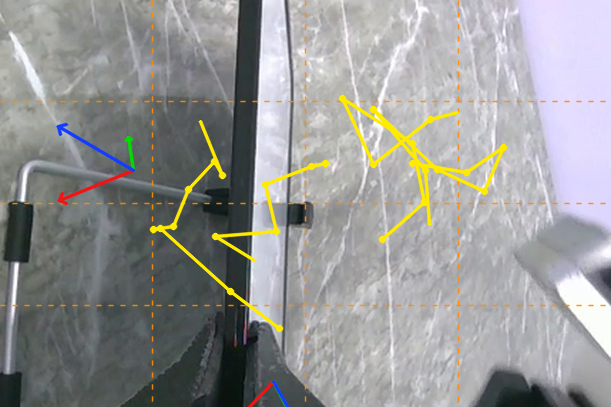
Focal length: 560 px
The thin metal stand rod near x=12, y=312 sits 0.14m from the gripper's fingertips.
